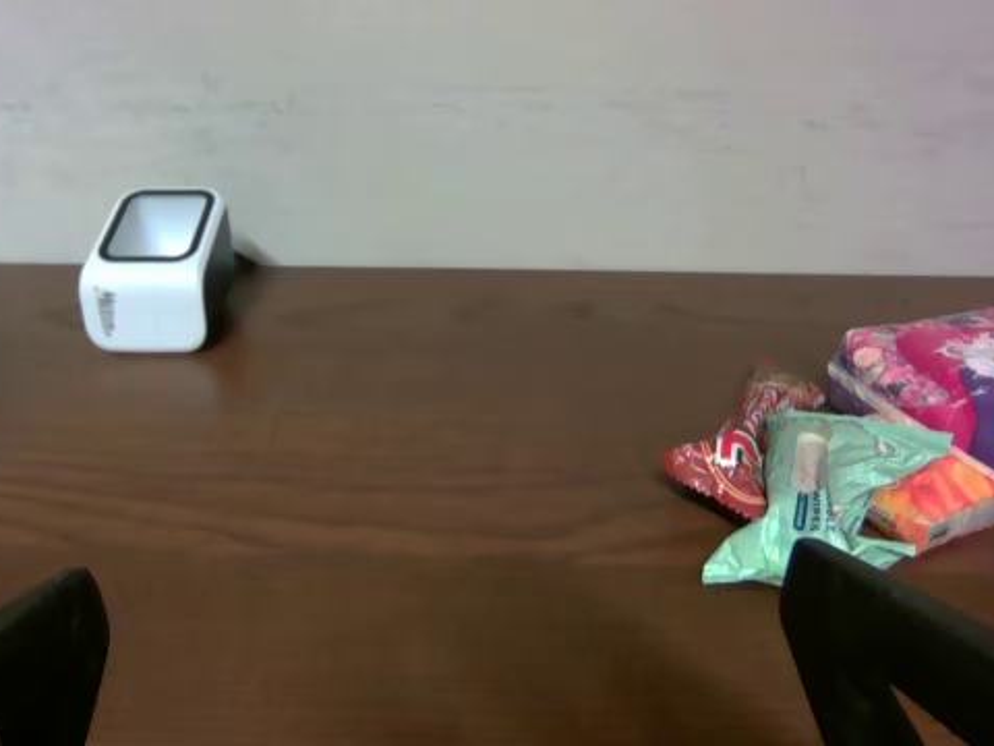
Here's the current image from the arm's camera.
Along the gripper's forward direction, how far do the fingertips have left to the red packet near (715, 465)?
A. 13 inches
B. 3 inches
C. 5 inches
D. 8 inches
D
tool tip to the purple-pink pack, distance please
A. 15 inches
B. 22 inches
A
Tell me the along-axis distance from the gripper's tips to the teal packet near (839, 456).
A. 14 inches
B. 8 inches
B
